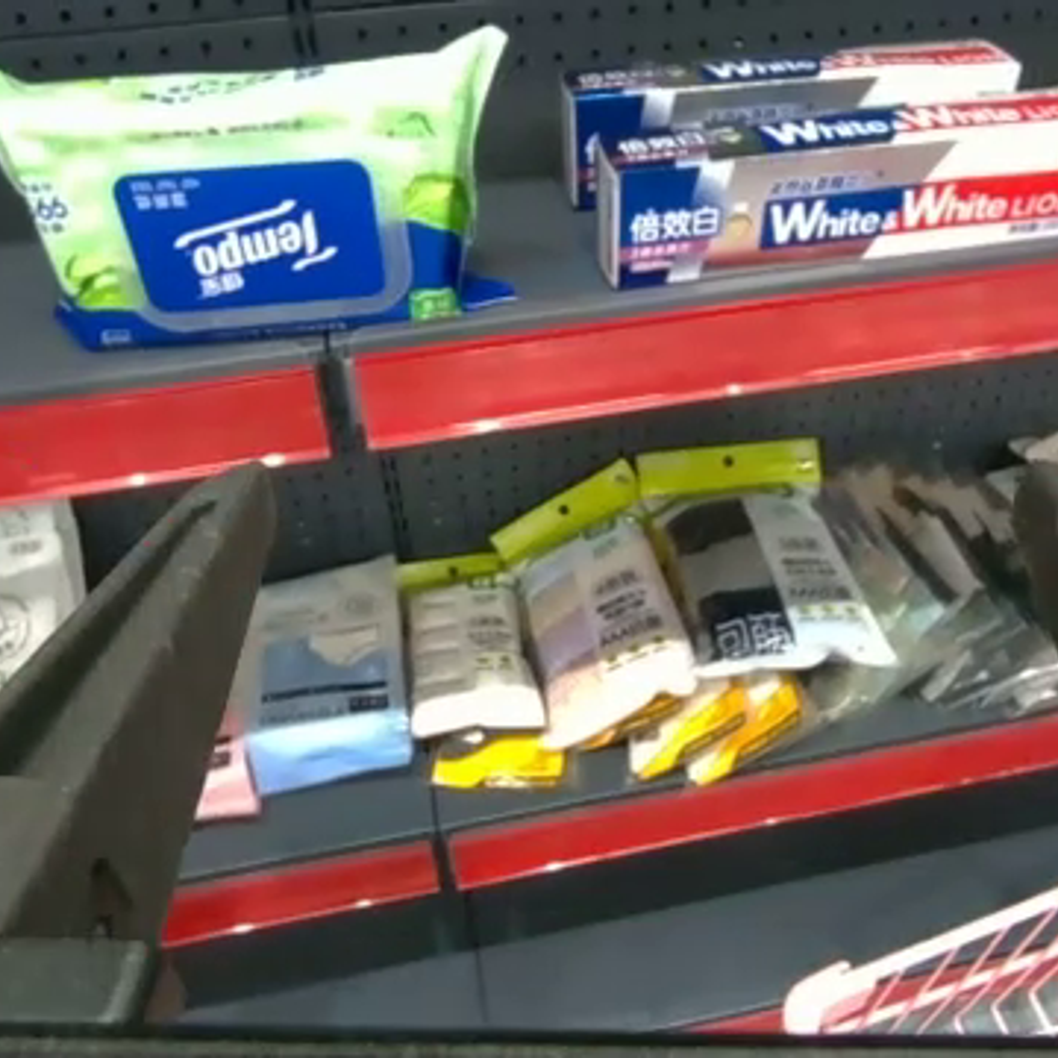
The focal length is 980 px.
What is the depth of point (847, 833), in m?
1.002
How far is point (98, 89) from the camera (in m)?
0.356
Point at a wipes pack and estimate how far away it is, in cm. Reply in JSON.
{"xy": [230, 192], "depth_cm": 37.0}
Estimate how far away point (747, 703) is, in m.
0.691
